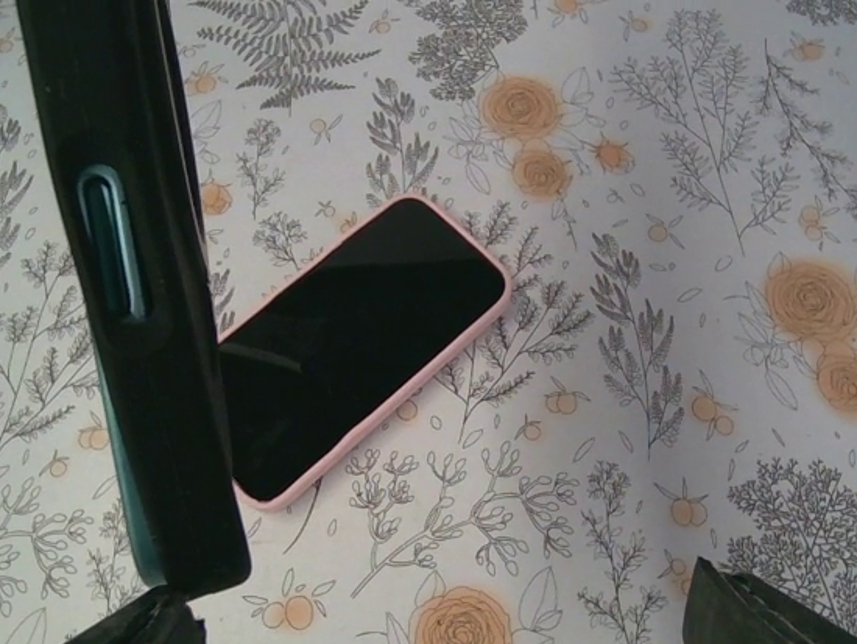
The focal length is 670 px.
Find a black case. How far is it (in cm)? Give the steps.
Position in the image: (100, 46)
Endpoints: (86, 303), (206, 278)
Size in the image = √((206 − 86)² + (303 − 278)²) = 123 px
Actual size ≈ 1.5 cm
Distance = focal length × actual size / size in the image = 670 × 1.5 / 123 = 8.2 cm
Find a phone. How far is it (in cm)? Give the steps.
Position in the image: (380, 311)
Endpoints: (284, 285), (395, 409)
Size in the image = √((395 − 284)² + (409 − 285)²) = 166 px
Actual size ≈ 7.5 cm
Distance = focal length × actual size / size in the image = 670 × 7.5 / 166 = 30.3 cm
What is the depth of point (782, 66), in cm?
35.7
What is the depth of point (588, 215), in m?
0.325
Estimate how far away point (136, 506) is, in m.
0.091
